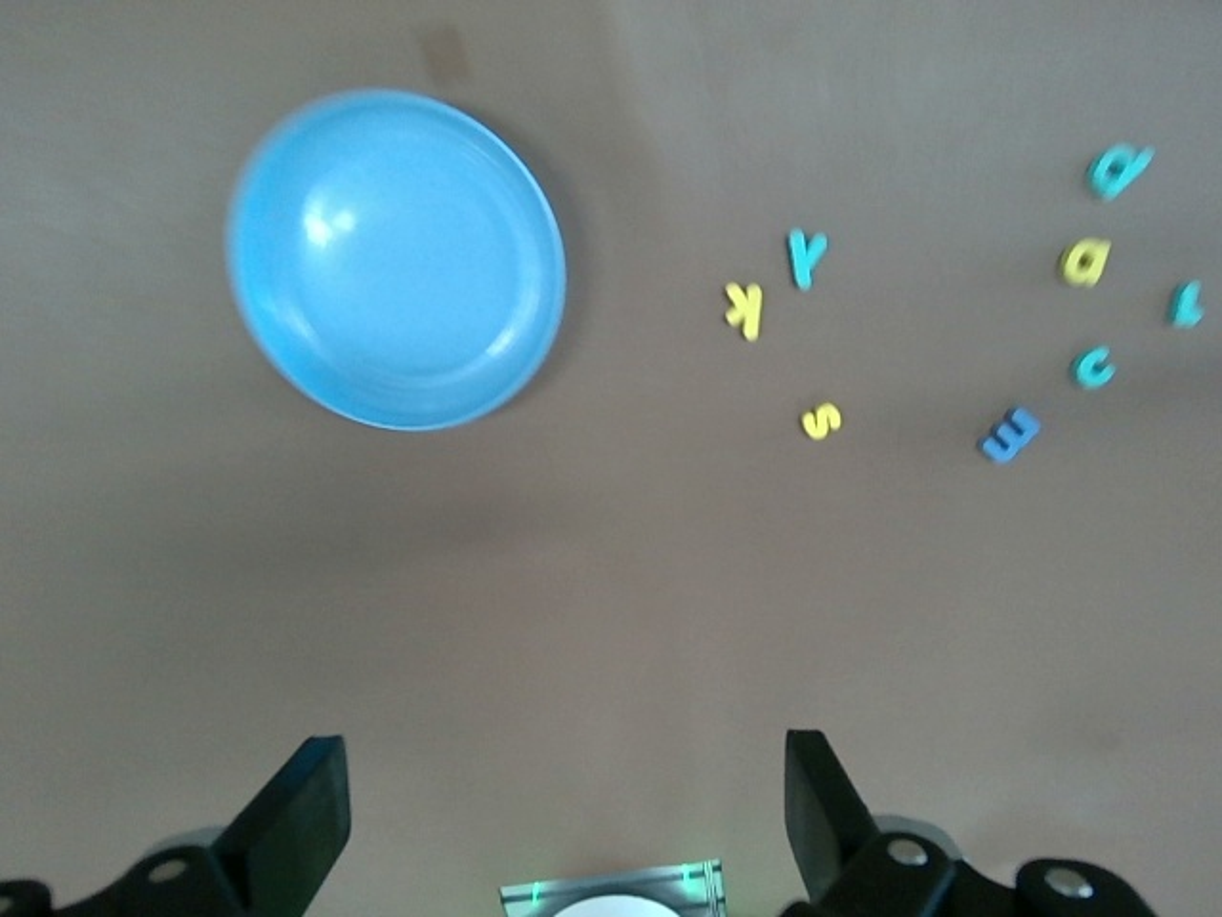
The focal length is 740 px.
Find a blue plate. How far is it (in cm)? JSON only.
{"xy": [396, 253], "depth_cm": 45.9}
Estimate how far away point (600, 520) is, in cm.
52.8
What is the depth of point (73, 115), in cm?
43.2
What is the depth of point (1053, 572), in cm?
55.0
